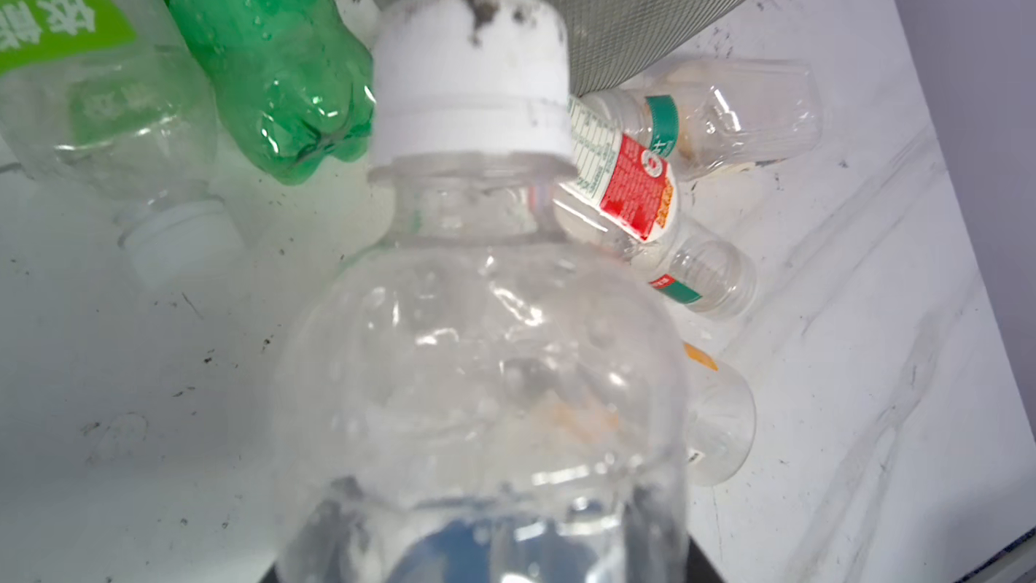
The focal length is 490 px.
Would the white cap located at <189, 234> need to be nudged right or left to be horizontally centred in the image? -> Right.
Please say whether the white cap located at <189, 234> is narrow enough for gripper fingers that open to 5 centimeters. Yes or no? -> Yes.
